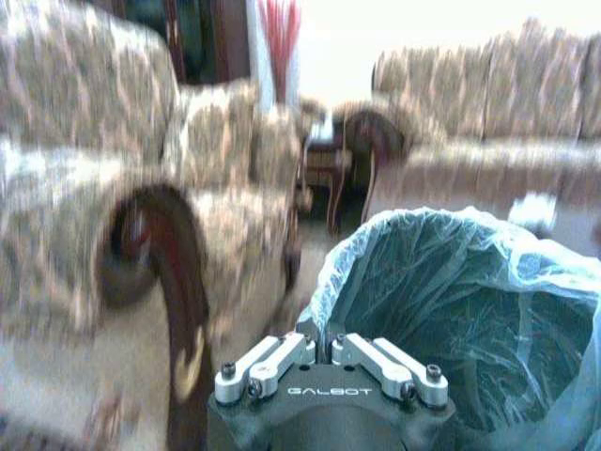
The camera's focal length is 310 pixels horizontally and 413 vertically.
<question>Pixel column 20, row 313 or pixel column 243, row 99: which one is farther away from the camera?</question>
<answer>pixel column 243, row 99</answer>
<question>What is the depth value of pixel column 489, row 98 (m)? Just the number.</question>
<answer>2.1</answer>
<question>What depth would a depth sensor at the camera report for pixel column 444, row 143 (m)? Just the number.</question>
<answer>1.8</answer>
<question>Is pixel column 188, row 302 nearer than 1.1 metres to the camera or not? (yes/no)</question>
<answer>yes</answer>
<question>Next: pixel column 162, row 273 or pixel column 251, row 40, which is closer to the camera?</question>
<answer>pixel column 162, row 273</answer>
